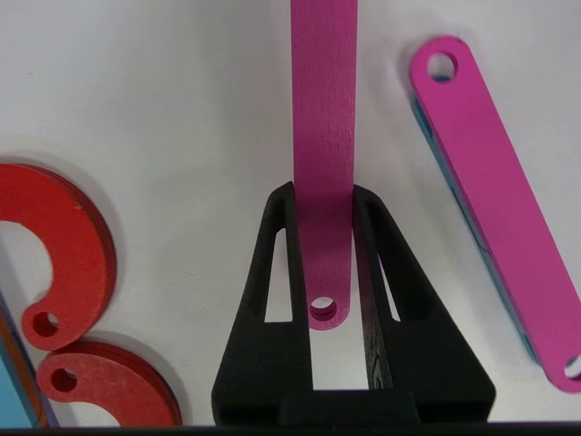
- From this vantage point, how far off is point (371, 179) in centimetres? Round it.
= 14
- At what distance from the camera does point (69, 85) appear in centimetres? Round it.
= 14
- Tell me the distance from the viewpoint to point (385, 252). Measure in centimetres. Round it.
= 10
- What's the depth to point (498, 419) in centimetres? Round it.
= 15
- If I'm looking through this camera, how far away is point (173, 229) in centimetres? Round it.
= 14
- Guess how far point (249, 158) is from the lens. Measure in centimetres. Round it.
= 14
